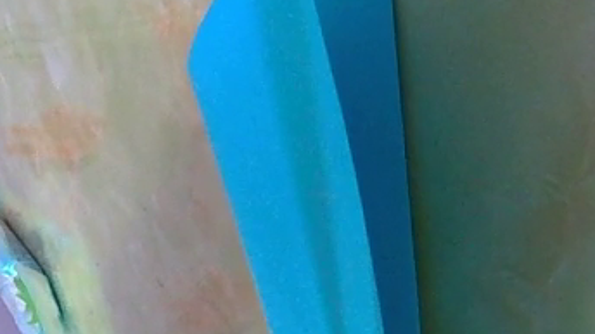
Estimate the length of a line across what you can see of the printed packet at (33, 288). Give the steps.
Actual size ≈ 2.9 cm
Endpoints: (6, 303), (49, 280)
Size in pixels = √((49 - 6)² + (303 - 280)²) = 49 px
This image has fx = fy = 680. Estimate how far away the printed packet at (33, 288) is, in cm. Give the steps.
Distance from the camera = focal length × actual size / size in pixels = 680 × 2.9 / 49 = 40.2 cm
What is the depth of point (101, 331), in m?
0.352
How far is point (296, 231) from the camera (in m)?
0.134
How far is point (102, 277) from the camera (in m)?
0.306
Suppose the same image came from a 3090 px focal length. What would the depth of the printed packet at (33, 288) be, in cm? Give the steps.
Distance from the camera = focal length × actual size / size in pixels = 3090 × 2.9 / 49 = 182.9 cm
